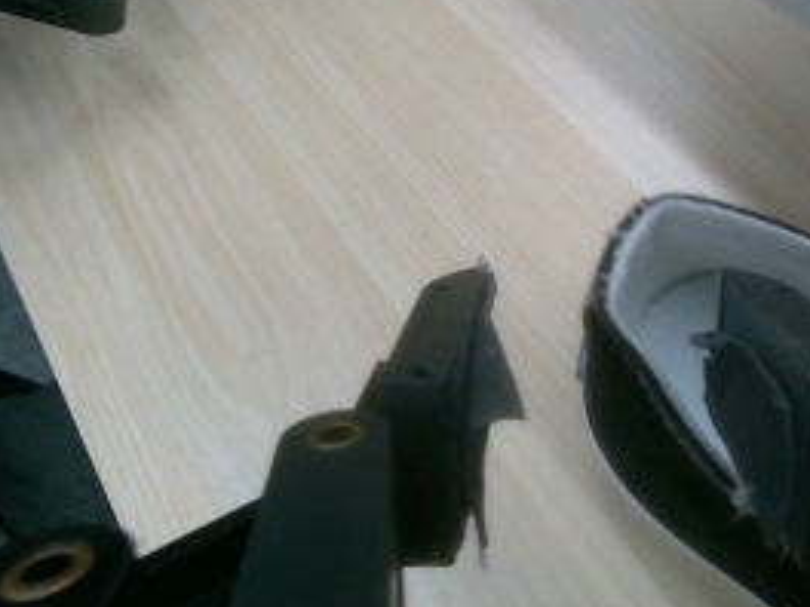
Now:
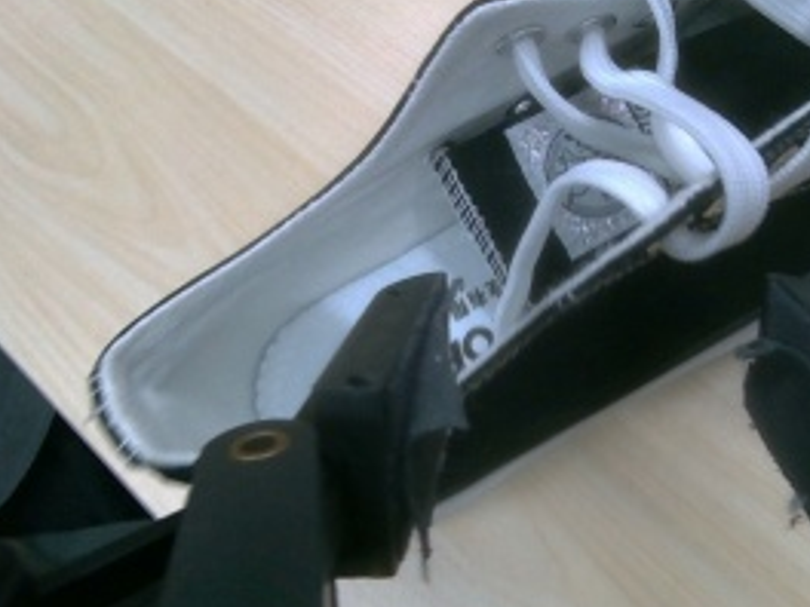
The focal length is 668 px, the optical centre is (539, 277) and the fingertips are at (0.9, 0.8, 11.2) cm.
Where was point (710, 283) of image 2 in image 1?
out of view
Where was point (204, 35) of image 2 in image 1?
[415, 274]
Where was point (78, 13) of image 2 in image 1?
[287, 212]
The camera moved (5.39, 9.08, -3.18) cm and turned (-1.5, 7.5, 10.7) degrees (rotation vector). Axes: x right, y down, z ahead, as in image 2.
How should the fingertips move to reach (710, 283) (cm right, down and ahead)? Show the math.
In image 1: out of view, so can't triangulate
Depth by eye ≈ 15.8 cm
Right of the camera = (x − centre x) × depth ÷ focal length = (710 − 539) × 15.8 ÷ 668 = 4.0 cm
Down from the camera = (y − centre y) × depth ÷ focal length = (283 − 277) × 15.8 ÷ 668 = 0.1 cm
Offset = (right, down, depth) − fingertips = (4.0, 0.1, 15.8) − (0.9, 0.8, 11.2) = (3.1, -0.7, 4.6) cm
Would the fingertips close on that exact spot? no
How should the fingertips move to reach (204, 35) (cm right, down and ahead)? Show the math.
In image 1: (415, 274)
Lens distortion: small
Corrected for the turn = (415, 274) rotated by (1.5, -7.5, -10.7) degrees = (322, 288)
Parallax in y = 288 − 35 = 253 px
Pixels from centre = 288 − 277 = 11 px
Depth = (focal length × move down − pixels from centre × move ahead) ÷ parallax = (668 × 9.08 − 11 × (-3.18)) ÷ 253 = (6065.44 − (-34.98)) ÷ 253 = 6100.42 ÷ 253 = 24.1 cm
Right of the camera = (x − centre x) × depth ÷ focal length = (204 − 539) × 24.1 ÷ 668 = -12.1 cm
Down from the camera = (y − centre y) × depth ÷ focal length = (35 − 277) × 24.1 ÷ 668 = -8.7 cm
Offset = (right, down, depth) − fingertips = (-12.1, -8.7, 24.1) − (0.9, 0.8, 11.2) = (-13.0, -9.5, 12.9) cm
Would the fingertips close on that exact spot? no
